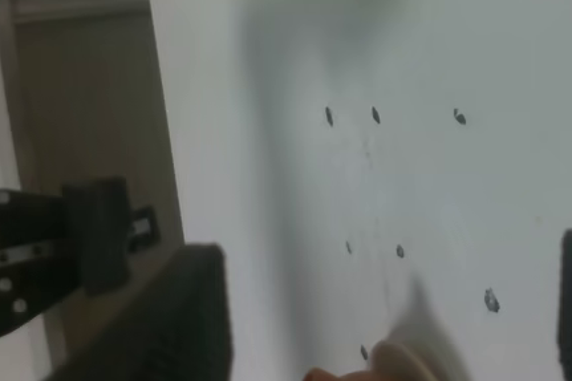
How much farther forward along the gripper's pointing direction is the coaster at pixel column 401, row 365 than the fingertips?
Projected onto the approach axis, the distance from the fingertips to the coaster at pixel column 401, row 365 comes to 9.7 inches.
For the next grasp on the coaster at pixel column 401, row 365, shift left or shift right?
With respect to the fingers, the coaster at pixel column 401, row 365 is located on the right.
